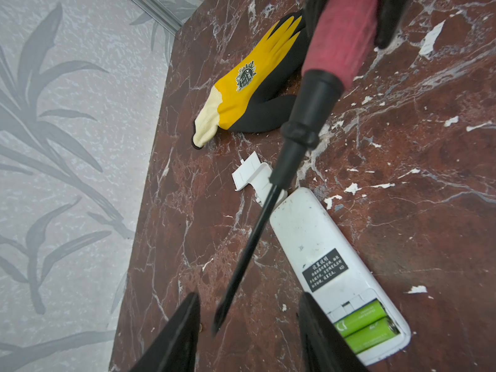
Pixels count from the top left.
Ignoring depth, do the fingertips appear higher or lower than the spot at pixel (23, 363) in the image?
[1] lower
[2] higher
[2] higher
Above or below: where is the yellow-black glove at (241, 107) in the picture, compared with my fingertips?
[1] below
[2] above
[2] above
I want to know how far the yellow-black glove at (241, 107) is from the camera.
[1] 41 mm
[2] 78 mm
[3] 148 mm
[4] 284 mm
[4] 284 mm
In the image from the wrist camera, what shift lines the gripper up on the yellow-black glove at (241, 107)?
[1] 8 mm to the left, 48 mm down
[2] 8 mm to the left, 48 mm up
[2] 8 mm to the left, 48 mm up
